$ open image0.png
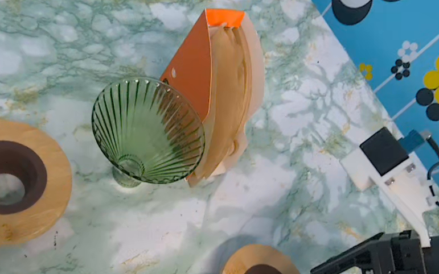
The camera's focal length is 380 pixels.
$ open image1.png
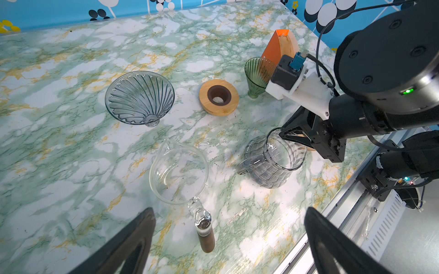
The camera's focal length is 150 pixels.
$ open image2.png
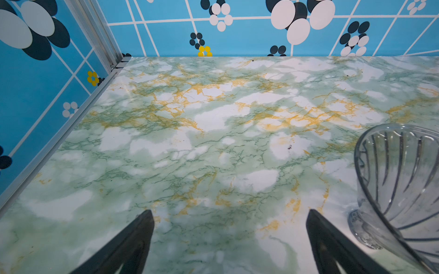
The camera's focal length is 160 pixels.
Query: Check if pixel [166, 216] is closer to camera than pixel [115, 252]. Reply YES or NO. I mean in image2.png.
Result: NO
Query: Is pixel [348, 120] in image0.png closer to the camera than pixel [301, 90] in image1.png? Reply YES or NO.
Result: NO
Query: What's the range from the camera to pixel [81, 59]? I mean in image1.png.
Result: 373 millimetres
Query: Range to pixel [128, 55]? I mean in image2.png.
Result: 426 millimetres
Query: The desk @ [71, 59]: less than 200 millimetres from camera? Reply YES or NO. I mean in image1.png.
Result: NO
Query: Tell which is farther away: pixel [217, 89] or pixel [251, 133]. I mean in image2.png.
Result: pixel [217, 89]
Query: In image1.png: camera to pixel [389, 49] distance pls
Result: 111 millimetres
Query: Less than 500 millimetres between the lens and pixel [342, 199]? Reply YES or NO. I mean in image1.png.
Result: YES
